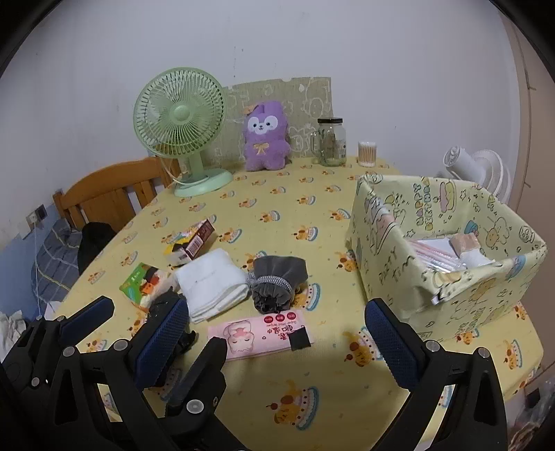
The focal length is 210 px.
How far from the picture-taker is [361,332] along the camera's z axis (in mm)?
172

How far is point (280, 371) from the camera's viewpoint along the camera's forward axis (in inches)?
6.01

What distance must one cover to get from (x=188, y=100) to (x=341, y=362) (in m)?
0.512

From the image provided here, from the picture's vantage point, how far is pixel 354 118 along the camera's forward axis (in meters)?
0.591

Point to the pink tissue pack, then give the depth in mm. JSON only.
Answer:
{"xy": [257, 335], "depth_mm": 175}

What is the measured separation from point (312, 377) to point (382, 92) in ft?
2.552

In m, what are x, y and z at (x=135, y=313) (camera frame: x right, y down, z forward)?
(-0.176, 0.092, 0.214)

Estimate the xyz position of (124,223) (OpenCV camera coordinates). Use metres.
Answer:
(-0.719, -0.073, 0.826)

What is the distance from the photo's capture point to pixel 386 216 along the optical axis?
142mm

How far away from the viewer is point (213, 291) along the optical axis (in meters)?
0.205

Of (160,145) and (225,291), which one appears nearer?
(225,291)

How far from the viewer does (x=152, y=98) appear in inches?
12.84

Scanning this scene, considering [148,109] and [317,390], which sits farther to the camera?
[148,109]

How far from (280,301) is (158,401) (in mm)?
150

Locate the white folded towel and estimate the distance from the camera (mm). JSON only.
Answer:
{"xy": [212, 284], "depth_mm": 211}

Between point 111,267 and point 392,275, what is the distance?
0.405 metres

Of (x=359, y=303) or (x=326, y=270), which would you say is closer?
(x=359, y=303)

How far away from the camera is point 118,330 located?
7.49 inches

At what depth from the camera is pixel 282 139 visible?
1.874ft

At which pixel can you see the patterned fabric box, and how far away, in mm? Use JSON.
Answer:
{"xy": [389, 250], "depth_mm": 132}

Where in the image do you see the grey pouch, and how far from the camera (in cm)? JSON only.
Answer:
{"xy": [278, 283], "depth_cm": 18.6}
